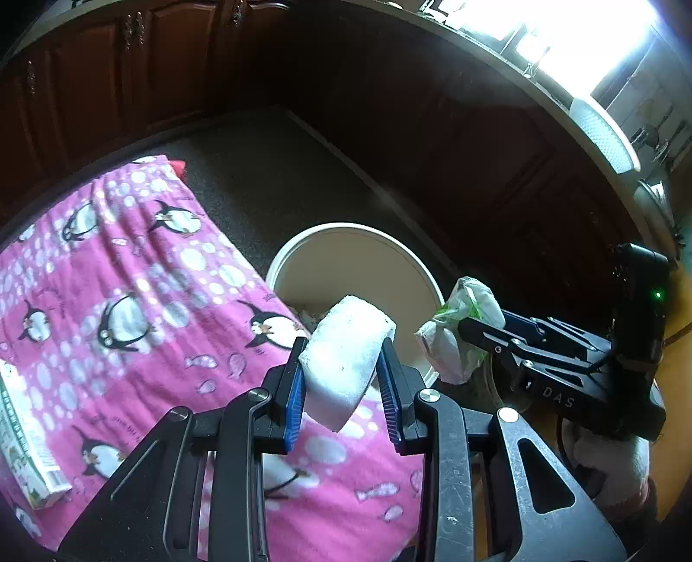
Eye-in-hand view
how wide would u say the white foam block at pixel (340, 356) is
Answer in centimeters.
3.1 cm
How far would I have to move to get from the pink penguin cloth at pixel (133, 311) to the white bucket at pixel (330, 262) in a straight line (centimeters)?
31.9 cm
